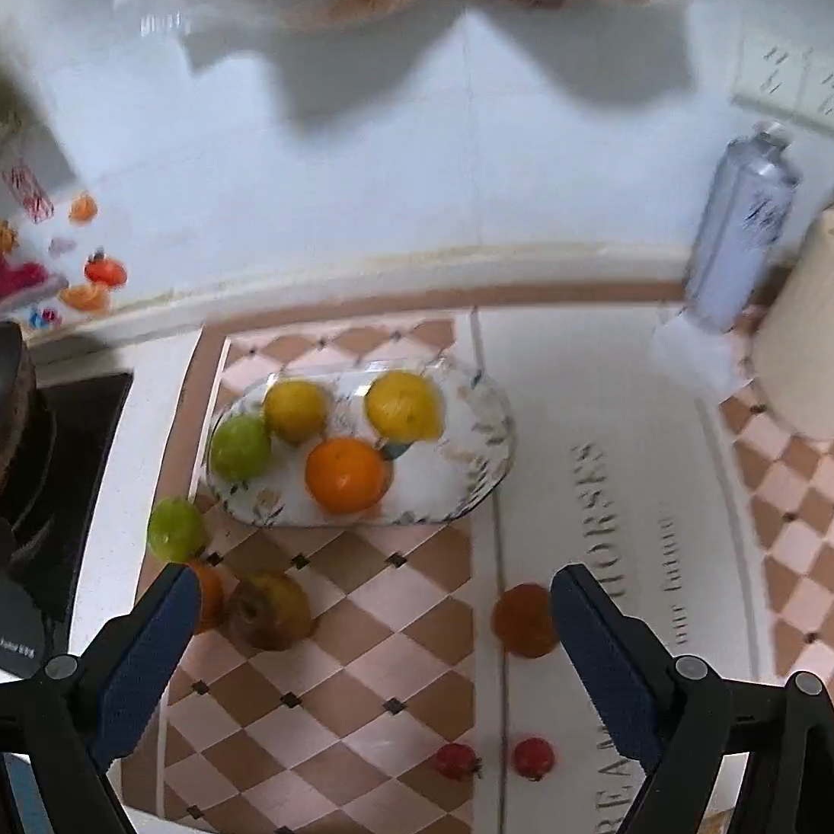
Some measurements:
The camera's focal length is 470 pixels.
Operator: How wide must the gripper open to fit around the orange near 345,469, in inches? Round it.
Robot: Around 3 inches, I'd say.
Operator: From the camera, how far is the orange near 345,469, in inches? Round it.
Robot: It's roughly 14 inches from the lens.
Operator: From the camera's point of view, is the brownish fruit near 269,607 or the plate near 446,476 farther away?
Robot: That would be the plate.
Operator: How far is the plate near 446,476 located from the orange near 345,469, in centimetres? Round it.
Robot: The distance is about 9 centimetres.
